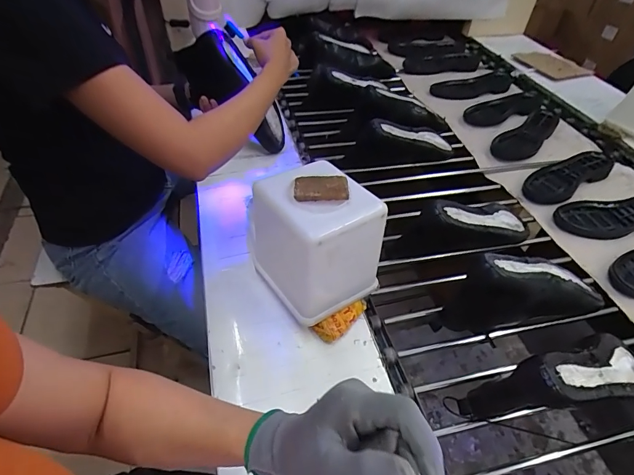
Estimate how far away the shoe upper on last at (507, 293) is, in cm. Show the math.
Edges: (431, 326), (600, 294)
True size ≈ 27.4 cm
Size in pixels = √((600 - 431)² + (326 - 294)²) = 172 px
Focal length ≈ 380 px
Depth = focal length × true size / size in pixels = 380 × 27.4 / 172 = 60.5 cm
